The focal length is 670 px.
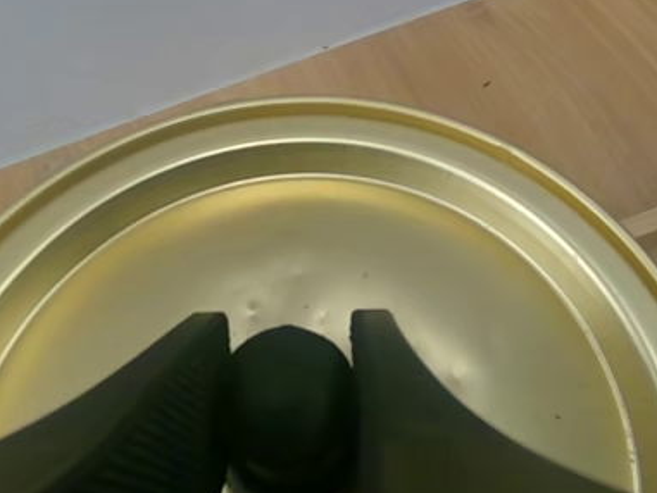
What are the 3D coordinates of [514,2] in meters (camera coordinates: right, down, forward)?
(0.093, -0.122, 0.321)

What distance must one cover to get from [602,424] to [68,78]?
256 mm

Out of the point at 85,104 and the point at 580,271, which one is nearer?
the point at 580,271

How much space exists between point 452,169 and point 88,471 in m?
0.128

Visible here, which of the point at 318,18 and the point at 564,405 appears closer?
the point at 564,405

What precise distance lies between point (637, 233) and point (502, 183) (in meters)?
0.080

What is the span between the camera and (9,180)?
1.045ft

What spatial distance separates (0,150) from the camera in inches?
12.69

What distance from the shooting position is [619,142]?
27.3 cm

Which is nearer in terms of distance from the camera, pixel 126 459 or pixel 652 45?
pixel 126 459

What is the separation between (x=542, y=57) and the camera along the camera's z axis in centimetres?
30.2

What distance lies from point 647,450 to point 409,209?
0.270 ft

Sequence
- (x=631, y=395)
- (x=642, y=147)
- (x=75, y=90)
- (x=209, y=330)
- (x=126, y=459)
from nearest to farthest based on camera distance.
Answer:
(x=126, y=459), (x=209, y=330), (x=631, y=395), (x=642, y=147), (x=75, y=90)

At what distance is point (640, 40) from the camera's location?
0.973 feet

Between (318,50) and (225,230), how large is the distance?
173 mm

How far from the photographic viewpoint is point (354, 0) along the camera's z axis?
30.9 centimetres

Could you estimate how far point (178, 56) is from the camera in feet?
1.002

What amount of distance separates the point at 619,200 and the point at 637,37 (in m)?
0.092

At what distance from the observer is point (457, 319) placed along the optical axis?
0.171m

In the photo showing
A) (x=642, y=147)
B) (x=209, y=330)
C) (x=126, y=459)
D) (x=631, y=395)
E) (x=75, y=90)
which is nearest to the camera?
(x=126, y=459)

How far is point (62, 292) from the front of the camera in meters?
0.178

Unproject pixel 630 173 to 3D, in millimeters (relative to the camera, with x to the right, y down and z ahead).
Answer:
(124, -30, 266)

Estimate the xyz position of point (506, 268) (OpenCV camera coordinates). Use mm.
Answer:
(47, 6, 175)
